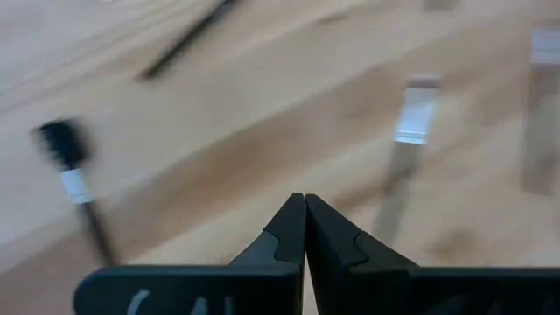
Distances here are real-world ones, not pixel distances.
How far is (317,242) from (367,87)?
0.15 metres

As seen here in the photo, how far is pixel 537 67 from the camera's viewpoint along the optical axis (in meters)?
0.23

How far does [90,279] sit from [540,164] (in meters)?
0.32

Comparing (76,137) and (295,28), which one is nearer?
(76,137)

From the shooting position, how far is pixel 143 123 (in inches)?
6.84

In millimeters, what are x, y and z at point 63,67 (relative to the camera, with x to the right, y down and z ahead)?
(-127, -54, 163)

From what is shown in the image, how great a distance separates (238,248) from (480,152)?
0.665 ft

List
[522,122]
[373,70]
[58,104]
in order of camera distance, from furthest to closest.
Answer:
[522,122] → [373,70] → [58,104]

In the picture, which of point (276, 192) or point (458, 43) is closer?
point (276, 192)

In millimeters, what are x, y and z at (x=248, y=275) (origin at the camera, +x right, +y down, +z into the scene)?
(-4, 14, 34)

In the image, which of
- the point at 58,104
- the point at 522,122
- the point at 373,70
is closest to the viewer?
the point at 58,104

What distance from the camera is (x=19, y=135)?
16.1 cm

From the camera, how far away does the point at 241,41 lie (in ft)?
0.60

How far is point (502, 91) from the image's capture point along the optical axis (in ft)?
0.74

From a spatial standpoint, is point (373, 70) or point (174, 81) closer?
point (174, 81)

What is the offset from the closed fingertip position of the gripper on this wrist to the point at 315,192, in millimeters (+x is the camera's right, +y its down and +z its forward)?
(13, 3, 90)

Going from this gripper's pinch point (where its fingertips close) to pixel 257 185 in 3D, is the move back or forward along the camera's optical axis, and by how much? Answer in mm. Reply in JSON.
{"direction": "forward", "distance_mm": 81}

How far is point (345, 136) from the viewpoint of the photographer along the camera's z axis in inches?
7.92

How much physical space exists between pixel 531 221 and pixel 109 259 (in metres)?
0.33

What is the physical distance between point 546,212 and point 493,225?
5.5 cm

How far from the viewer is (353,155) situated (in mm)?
203

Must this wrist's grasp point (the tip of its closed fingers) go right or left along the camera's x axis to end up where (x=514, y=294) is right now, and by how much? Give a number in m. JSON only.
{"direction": "right", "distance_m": 0.020}

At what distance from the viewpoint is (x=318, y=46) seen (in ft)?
0.63

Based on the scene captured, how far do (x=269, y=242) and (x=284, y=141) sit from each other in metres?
0.13

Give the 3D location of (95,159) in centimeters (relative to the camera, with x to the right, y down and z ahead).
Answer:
(-11.2, 0.0, 17.0)

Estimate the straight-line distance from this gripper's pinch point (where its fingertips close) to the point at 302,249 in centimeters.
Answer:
4.5

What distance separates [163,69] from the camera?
17.4cm
